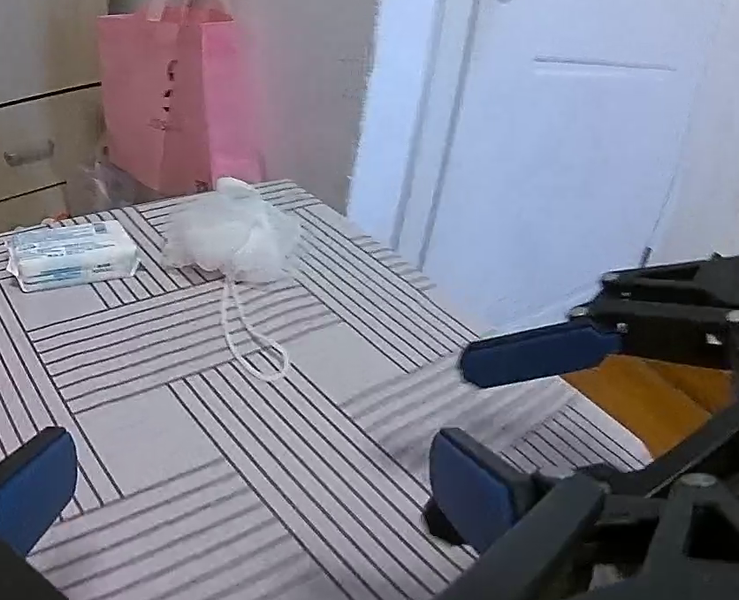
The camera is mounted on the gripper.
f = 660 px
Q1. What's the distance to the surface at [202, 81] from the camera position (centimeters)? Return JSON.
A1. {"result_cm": 76.5}

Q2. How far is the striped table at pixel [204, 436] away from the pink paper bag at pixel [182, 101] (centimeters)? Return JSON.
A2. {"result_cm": 63.2}

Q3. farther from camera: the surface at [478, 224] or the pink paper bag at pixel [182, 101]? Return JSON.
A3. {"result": "surface at [478, 224]"}

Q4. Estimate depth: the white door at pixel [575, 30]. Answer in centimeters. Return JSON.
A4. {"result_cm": 88.3}

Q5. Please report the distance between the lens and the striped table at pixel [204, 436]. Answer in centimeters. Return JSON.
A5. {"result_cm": 31.8}

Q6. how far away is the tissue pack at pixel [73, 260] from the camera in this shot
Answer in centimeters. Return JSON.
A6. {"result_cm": 38.5}

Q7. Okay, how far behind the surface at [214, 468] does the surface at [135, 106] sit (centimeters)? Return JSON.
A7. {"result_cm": 62.0}

